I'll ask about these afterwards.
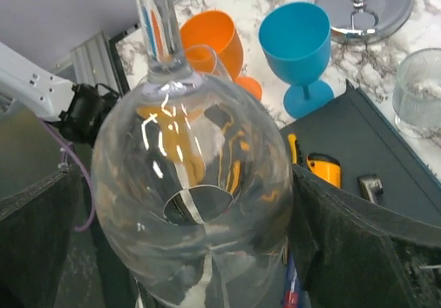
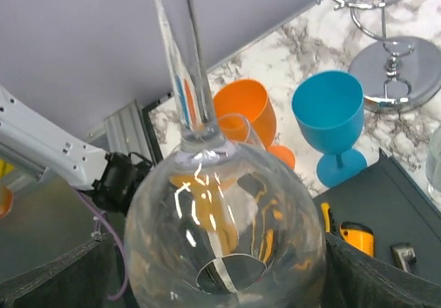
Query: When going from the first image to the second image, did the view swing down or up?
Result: up
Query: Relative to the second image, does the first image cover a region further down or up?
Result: down
